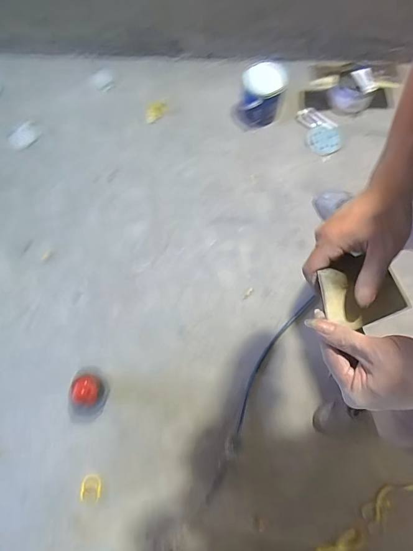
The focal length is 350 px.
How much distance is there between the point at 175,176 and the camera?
1.270m

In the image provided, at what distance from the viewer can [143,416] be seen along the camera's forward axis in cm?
105.7

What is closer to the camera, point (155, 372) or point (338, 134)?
point (155, 372)

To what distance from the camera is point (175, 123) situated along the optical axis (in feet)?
4.358

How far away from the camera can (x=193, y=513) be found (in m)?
0.947

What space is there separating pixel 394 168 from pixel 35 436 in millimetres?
1117

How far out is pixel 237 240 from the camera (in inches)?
47.07

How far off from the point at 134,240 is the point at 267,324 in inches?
20.36

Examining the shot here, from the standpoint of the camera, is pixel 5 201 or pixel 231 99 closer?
pixel 5 201

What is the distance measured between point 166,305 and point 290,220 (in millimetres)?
509

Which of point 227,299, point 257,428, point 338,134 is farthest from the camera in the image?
point 338,134

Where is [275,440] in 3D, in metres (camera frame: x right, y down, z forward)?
(0.197, 0.469, 0.999)

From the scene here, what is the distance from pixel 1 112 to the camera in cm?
133.4

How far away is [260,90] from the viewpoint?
4.316ft

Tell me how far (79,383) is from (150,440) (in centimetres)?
28.1

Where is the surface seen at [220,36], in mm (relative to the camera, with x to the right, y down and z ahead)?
(52, -884, 1300)

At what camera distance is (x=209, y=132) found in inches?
52.23

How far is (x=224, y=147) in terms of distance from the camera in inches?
51.34

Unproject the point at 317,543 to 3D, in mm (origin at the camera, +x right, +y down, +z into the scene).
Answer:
(286, 691, 905)

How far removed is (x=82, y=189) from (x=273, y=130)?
733 millimetres

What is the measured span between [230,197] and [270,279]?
340 millimetres

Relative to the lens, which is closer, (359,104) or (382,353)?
(382,353)

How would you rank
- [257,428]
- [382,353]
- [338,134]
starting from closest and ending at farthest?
[382,353]
[257,428]
[338,134]
